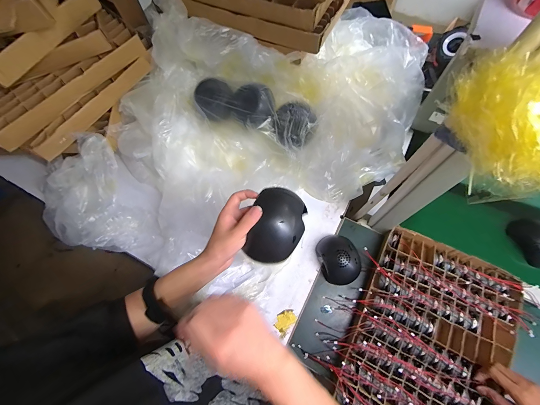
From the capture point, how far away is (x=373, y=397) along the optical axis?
53.1 centimetres

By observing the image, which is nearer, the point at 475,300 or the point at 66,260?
the point at 475,300

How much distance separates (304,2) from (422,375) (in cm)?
90.4

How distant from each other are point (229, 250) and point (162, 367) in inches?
6.21

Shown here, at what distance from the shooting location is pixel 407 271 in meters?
0.620

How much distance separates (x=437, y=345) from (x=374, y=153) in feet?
1.638

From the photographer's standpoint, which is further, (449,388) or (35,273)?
(35,273)

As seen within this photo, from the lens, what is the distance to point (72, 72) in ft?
2.135

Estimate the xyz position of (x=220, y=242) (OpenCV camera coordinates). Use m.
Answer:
(-0.072, 0.058, 0.361)

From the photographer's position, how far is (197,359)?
13.14 inches

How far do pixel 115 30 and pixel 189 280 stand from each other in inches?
29.12

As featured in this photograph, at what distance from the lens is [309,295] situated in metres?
0.658

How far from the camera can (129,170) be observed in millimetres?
795

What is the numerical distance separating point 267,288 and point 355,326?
9.02 inches

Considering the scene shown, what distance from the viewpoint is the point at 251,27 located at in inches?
27.38

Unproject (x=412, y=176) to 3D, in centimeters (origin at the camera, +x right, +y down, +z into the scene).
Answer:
(26.0, -4.7, 44.8)

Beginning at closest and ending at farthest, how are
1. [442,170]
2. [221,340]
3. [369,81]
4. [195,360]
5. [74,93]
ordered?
1. [221,340]
2. [195,360]
3. [442,170]
4. [74,93]
5. [369,81]

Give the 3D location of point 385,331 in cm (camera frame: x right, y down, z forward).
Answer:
(27.0, 30.2, 57.4)

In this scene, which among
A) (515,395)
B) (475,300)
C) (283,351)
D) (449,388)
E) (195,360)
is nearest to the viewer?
(283,351)

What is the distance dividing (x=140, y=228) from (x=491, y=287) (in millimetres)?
940

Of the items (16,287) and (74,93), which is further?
(16,287)

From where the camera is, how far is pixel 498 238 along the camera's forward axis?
26.94 inches

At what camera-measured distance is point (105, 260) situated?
1.577 metres
